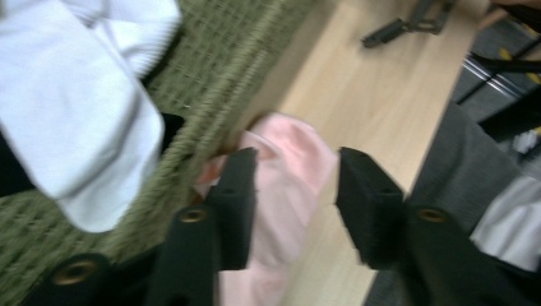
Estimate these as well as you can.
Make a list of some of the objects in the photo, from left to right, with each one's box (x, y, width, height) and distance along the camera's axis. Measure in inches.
green woven sofa: [0, 0, 314, 306]; 9.8 in
white cloth: [0, 0, 180, 232]; 7.0 in
dark gray cloth: [0, 113, 185, 85]; 7.3 in
pink cloth: [195, 113, 142, 193]; 9.7 in
dark gray cloth: [365, 103, 154, 203]; 14.8 in
white cloth: [471, 176, 70, 96]; 12.9 in

